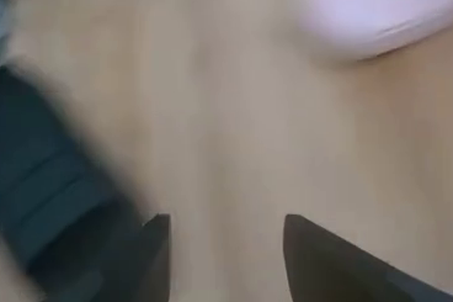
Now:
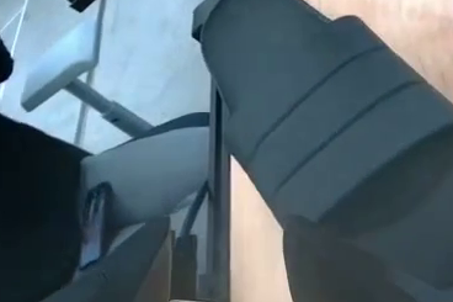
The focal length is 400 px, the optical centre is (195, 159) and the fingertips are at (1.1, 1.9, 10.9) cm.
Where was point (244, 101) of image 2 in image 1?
out of view
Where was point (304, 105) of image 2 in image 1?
[35, 174]
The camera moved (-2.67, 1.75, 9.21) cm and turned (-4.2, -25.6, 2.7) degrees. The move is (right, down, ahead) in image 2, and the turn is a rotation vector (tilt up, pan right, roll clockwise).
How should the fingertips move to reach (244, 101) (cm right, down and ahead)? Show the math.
Match in image 1: out of view, so can't triangulate
Depth by eye ~ 21.4 cm
Right of the camera = (x - centre x) * depth / focal length = (244 - 195) * 21.4 / 400 = 2.6 cm
Down from the camera = (y - centre y) * depth / focal length = (101 - 159) * 21.4 / 400 = -3.1 cm
Offset = (right, down, depth) - fingertips = (2.6, -3.1, 21.4) - (1.1, 1.9, 10.9) = (1.5, -5.0, 10.5) cm
If I closed now, would that point be between the fingertips? no
